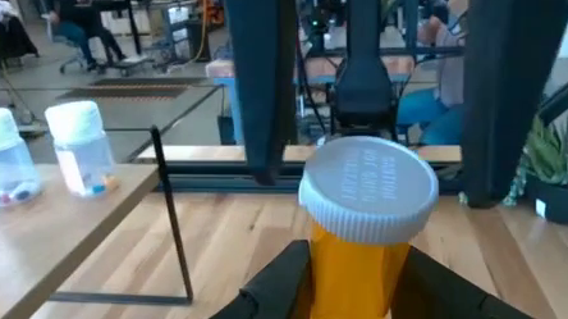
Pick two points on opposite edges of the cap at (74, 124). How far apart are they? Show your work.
True span ≈ 2.8 cm
Edge pixels: (69, 103), (79, 143)
Span in pixels = √((79 - 69)² + (143 - 103)²) = 41 px
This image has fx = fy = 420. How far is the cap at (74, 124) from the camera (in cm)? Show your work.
Distance = focal length · true span / span in pixels = 420 · 2.8 / 41 = 28.7 cm
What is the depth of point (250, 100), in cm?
9.2
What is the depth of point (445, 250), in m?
0.463
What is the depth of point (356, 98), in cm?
52.6
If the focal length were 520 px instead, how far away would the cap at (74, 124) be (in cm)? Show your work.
Distance = focal length · true span / span in pixels = 520 · 2.8 / 41 = 35.5 cm
